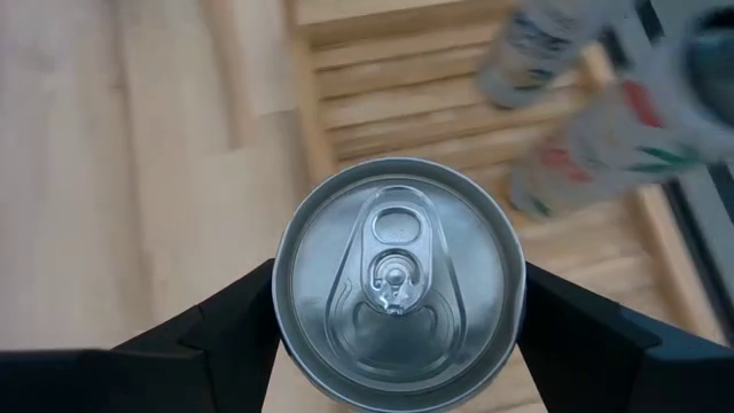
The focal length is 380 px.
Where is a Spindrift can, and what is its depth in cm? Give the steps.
Location: (398, 274)
Edges: (273, 285), (523, 285)
Span in the image = 523 - 273 = 250 px
Real span: about 5.7 cm
Distance = focal length * real span / span in the image = 380 * 5.7 / 250 = 8.7 cm
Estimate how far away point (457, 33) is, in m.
0.33
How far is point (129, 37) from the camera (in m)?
0.31
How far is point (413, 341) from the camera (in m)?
0.08
